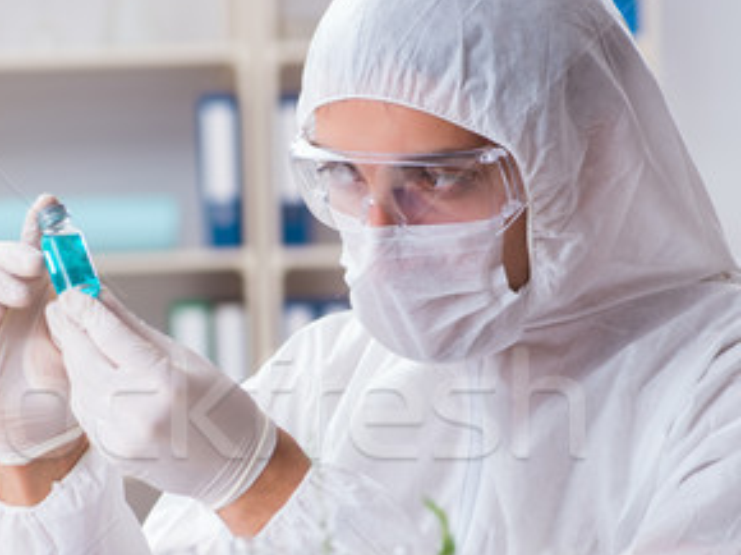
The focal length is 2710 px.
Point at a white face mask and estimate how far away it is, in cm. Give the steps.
Position in the image: (433, 287)
Endpoints: (343, 259), (522, 315)
Size in the image = √((522 - 343)² + (315 - 259)²) = 188 px
Physical size ≈ 12.4 cm
Depth = focal length × physical size / size in the image = 2710 × 12.4 / 188 = 178.7 cm
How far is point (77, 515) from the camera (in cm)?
166.8
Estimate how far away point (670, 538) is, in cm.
161.8
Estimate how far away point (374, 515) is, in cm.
147.5
